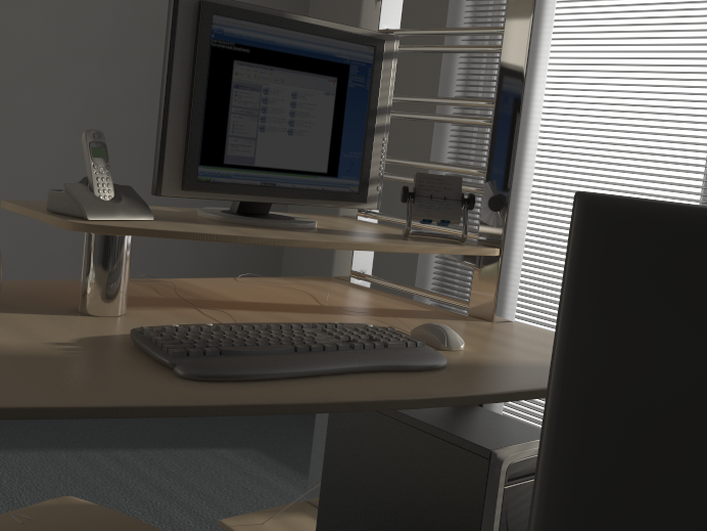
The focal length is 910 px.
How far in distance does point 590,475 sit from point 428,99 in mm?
1402

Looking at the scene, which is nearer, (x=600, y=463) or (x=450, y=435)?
(x=600, y=463)

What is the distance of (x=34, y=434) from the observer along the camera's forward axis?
10.0 feet

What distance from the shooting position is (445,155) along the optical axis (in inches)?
129

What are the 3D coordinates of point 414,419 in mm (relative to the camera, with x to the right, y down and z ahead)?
(118, 297, 1755)

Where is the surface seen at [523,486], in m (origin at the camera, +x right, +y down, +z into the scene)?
(0.31, 0.40, 1.66)

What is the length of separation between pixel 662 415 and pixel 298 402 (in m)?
0.51

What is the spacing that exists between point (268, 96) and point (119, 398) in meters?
0.81

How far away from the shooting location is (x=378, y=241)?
1732 millimetres

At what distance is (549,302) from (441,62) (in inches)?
36.8

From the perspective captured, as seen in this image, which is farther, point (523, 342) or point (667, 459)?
point (523, 342)

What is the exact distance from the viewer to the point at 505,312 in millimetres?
1930

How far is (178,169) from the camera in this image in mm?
1679

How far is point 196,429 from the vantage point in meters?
3.28

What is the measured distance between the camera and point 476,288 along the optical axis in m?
1.94

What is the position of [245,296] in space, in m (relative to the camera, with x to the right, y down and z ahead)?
(-0.22, 0.06, 1.89)

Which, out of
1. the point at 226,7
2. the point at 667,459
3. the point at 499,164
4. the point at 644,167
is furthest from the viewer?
the point at 644,167

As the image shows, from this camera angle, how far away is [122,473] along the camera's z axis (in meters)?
2.81

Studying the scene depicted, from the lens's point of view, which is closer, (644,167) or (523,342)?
(523,342)

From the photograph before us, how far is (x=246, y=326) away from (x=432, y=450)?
19.1 inches

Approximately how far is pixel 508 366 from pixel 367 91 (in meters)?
0.69

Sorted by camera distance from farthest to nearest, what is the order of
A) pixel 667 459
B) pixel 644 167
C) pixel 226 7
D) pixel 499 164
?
pixel 644 167 → pixel 499 164 → pixel 226 7 → pixel 667 459

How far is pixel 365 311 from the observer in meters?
1.87
